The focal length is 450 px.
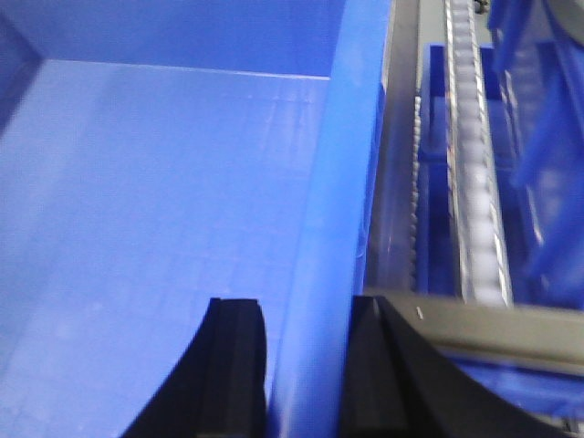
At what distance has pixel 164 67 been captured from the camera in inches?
14.47

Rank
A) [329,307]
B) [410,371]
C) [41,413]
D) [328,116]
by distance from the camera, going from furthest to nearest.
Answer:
[41,413]
[328,116]
[329,307]
[410,371]

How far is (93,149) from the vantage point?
0.341 meters

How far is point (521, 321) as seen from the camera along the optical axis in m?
0.337

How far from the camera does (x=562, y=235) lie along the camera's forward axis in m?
0.341

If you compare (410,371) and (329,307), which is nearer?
(410,371)

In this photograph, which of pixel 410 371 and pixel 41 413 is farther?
pixel 41 413

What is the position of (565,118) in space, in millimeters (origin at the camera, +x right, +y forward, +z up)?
(197, 327, 62)

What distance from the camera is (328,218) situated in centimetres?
13.4

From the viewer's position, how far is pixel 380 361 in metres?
0.093

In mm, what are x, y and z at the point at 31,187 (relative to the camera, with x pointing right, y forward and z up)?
(-191, 332, 12)

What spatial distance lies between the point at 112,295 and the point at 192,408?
23.1 cm

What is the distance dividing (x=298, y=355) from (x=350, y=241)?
0.043 meters

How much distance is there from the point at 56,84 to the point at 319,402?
0.376 metres

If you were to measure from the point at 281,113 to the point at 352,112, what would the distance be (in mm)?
184

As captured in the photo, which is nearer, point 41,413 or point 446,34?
point 41,413

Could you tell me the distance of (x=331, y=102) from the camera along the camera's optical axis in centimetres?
16.3

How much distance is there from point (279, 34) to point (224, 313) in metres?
0.256

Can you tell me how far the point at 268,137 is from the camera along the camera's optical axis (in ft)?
1.069

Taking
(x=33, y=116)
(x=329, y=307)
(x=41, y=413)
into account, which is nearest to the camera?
(x=329, y=307)

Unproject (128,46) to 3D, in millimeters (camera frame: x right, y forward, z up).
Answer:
(-129, 357, 124)

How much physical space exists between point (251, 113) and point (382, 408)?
28.1cm

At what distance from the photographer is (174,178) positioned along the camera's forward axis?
319 millimetres
